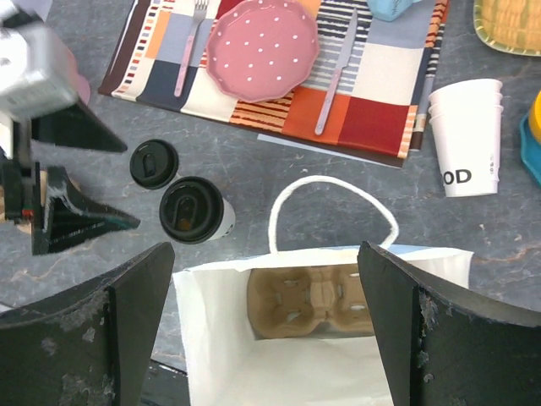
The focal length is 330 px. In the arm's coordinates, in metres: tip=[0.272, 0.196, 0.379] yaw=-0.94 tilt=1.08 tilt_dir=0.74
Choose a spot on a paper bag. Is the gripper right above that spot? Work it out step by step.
Paper bag: at (237, 368)
Going straight down, the gripper lands at: (294, 258)
Error right in the image ≈ -0.081 m
Error up in the image ≈ -0.116 m
Image right, in the arm's axes = (cos(yaw), sin(yaw)) = (cos(-0.94), sin(-0.94)) = (0.590, -0.808)
Image up, in the arm's axes = (-sin(yaw), cos(yaw)) = (0.808, 0.590)
Move = error right * image right + error up * image up = -0.081 * (0.590, -0.808) + (-0.116) * (0.808, 0.590) = (-0.142, -0.003) m
Goal = tip + move = (0.272, 0.196) + (-0.142, -0.003) = (0.130, 0.193) m
Distance to move = sqrt((-0.142)^2 + (-0.003)^2) = 0.142 m
Lined up (within 0.02 m)? 0.142 >= 0.02, so no
